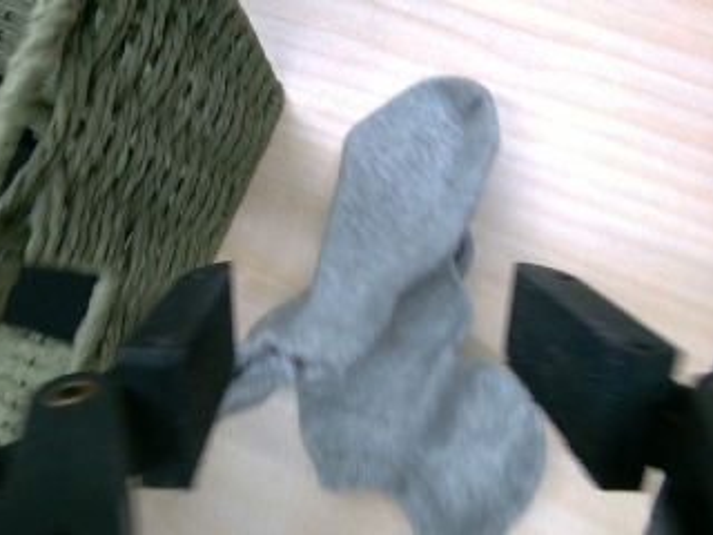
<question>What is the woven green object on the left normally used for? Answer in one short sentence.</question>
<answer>It is normally used for holding and storing things.</answer>
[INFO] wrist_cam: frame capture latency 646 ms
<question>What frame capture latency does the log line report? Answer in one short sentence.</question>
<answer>The log line reports a frame capture latency of 646 ms.</answer>
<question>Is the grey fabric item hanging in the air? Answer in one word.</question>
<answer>No</answer>
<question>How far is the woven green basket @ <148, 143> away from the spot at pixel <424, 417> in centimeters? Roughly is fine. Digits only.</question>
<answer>13</answer>
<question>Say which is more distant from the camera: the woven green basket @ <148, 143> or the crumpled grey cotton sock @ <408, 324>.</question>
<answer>crumpled grey cotton sock</answer>
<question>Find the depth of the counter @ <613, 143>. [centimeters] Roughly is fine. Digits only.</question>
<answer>19</answer>
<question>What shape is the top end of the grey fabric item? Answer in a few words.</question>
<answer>Rounded, like a blunt tip</answer>
